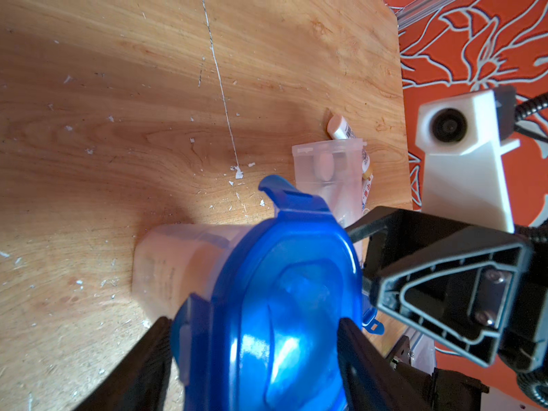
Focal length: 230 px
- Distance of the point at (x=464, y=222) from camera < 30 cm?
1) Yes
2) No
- 1
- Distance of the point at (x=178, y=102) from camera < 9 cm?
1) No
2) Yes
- 1
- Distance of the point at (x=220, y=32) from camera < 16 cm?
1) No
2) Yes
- 1
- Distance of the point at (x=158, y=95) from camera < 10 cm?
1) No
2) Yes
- 1
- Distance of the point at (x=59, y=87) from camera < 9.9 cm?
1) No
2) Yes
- 1
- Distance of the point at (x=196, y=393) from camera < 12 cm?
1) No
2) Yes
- 2
